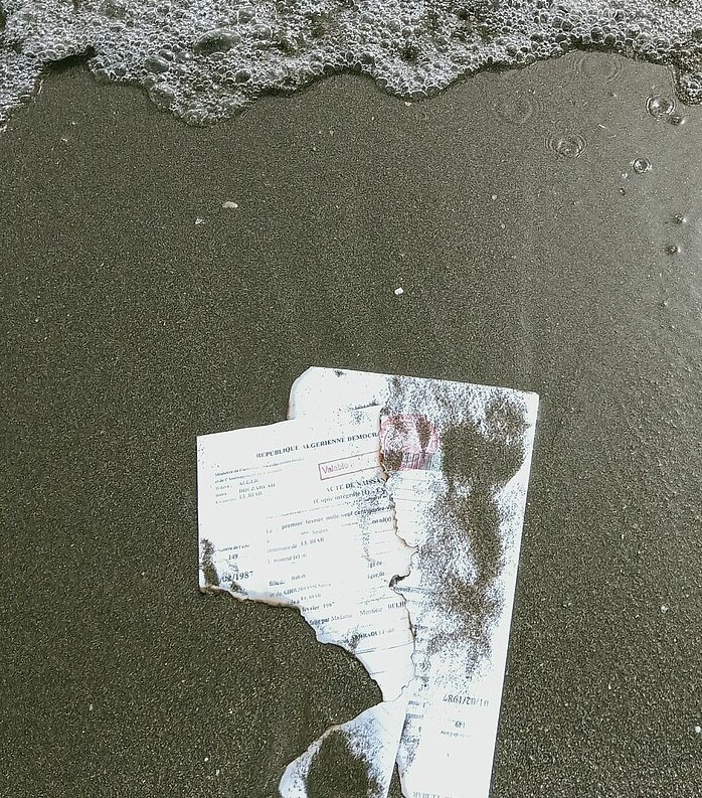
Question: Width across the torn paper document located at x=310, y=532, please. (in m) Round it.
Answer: 0.13

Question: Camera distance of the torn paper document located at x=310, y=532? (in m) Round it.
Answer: 0.50

